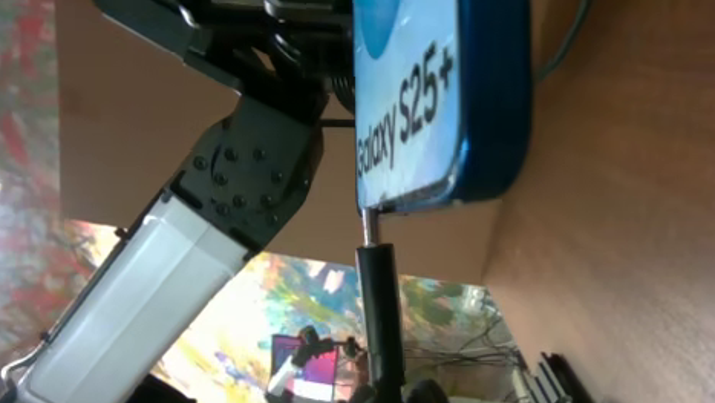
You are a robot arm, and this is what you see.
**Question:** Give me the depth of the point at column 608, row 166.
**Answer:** Around 509 mm.

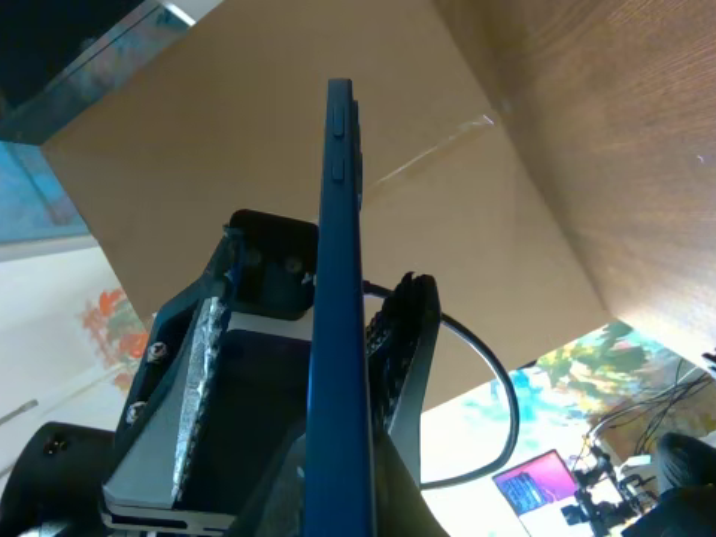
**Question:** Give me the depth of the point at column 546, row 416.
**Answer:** Around 2286 mm.

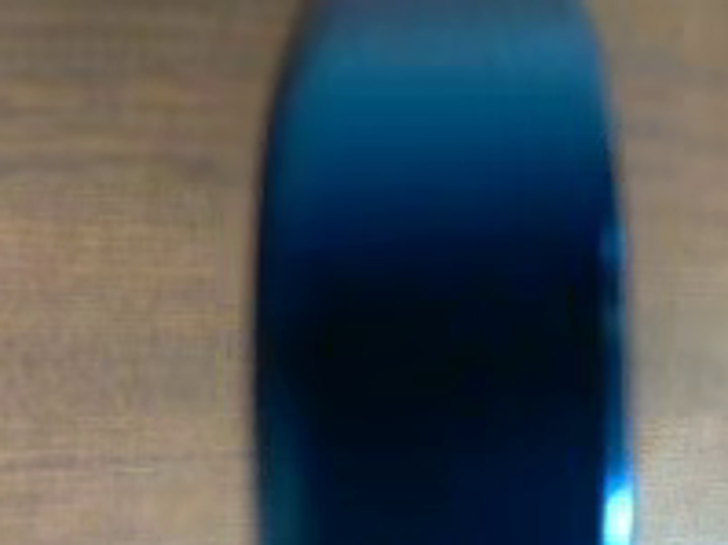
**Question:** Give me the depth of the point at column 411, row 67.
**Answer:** Around 58 mm.

